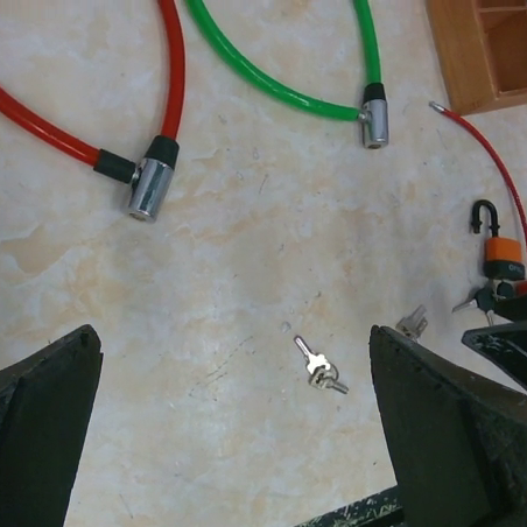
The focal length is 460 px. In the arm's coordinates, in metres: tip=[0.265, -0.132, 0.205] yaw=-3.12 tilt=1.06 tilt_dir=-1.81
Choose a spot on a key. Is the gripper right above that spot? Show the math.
Key: pixel (316, 360)
Spot straight below the gripper: (125, 339)
Gap right in the picture ~ 0.162 m
Gap up in the picture ~ -0.017 m
Picture right, in the arm's axes = (cos(yaw), sin(yaw)) = (cos(-3.12), sin(-3.12)) = (-1.000, -0.022)
Picture up, in the arm's axes = (-sin(yaw), cos(yaw)) = (0.022, -1.000)
Move = gap right * picture right + gap up * picture up = 0.162 * (-1.000, -0.022) + (-0.017) * (0.022, -1.000) = (-0.162, 0.013) m
Target = tip + move = (0.265, -0.132) + (-0.162, 0.013) = (0.103, -0.119) m
Distance to move = sqrt((-0.162)**2 + 0.013**2) = 0.163 m
Lined up (within 0.02 m)? 0.163 >= 0.02, so no
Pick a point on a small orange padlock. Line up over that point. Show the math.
Small orange padlock: pixel (503, 253)
Spot straight below the gripper: (125, 339)
Gap right in the picture ~ 0.390 m
Gap up in the picture ~ 0.092 m
Picture right, in the arm's axes = (cos(yaw), sin(yaw)) = (cos(-3.12), sin(-3.12)) = (-1.000, -0.022)
Picture up, in the arm's axes = (-sin(yaw), cos(yaw)) = (0.022, -1.000)
Move = gap right * picture right + gap up * picture up = 0.390 * (-1.000, -0.022) + 0.092 * (0.022, -1.000) = (-0.388, -0.101) m
Target = tip + move = (0.265, -0.132) + (-0.388, -0.101) = (-0.123, -0.233) m
Distance to move = sqrt((-0.388)**2 + (-0.101)**2) = 0.401 m
Lined up already (within 0.02 m)? 0.401 >= 0.02, so no
